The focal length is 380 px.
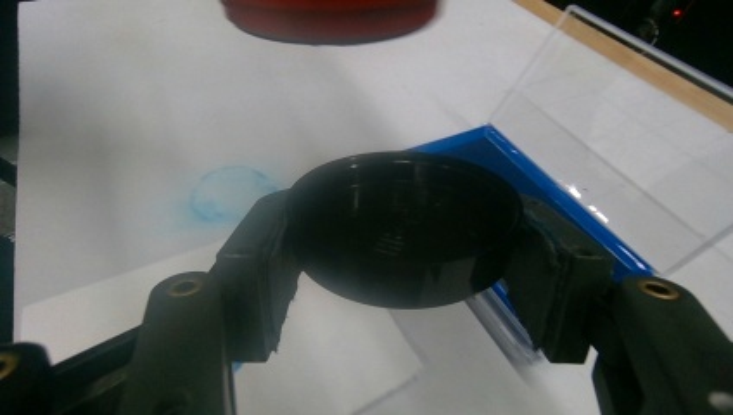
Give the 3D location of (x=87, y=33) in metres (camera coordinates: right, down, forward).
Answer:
(-0.237, -0.148, 0.318)

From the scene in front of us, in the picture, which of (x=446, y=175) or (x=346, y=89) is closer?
(x=446, y=175)

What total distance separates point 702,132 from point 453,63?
8.42 inches

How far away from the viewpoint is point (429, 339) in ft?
0.568

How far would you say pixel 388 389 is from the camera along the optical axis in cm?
15.7

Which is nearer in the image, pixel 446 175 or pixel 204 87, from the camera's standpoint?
pixel 446 175

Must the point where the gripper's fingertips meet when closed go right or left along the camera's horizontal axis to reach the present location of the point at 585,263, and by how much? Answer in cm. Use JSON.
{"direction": "right", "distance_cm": 3.0}

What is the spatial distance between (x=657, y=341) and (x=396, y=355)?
0.126 metres

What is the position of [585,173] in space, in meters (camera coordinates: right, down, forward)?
(0.153, -0.023, 0.261)

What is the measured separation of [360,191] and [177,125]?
208 millimetres

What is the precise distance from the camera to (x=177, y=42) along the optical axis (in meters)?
0.321

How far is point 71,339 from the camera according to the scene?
158 mm

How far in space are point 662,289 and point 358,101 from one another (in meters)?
0.251

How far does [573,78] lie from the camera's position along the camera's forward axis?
13.73 inches

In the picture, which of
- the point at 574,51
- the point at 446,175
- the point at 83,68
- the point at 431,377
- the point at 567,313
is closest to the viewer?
the point at 567,313

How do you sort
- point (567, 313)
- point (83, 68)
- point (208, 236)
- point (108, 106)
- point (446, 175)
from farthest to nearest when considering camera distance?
point (83, 68) > point (108, 106) > point (208, 236) > point (446, 175) > point (567, 313)

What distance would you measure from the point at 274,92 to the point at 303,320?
18.5 cm

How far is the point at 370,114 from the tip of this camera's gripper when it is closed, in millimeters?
184

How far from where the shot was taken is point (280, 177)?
0.755 ft

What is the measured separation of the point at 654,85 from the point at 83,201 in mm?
507

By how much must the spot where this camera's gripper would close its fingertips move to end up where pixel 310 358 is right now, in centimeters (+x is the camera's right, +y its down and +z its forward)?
(-3.3, 5.9, 5.0)

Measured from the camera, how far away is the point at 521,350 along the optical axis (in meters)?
0.171

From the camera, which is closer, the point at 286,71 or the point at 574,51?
the point at 286,71

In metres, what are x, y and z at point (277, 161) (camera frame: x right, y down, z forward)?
(-0.056, -0.029, 0.238)

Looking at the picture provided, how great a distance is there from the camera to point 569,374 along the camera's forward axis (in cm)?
16.9

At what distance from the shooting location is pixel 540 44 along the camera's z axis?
38.7cm

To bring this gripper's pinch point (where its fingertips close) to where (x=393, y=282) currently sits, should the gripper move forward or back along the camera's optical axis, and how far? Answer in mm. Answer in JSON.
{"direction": "back", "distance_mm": 37}
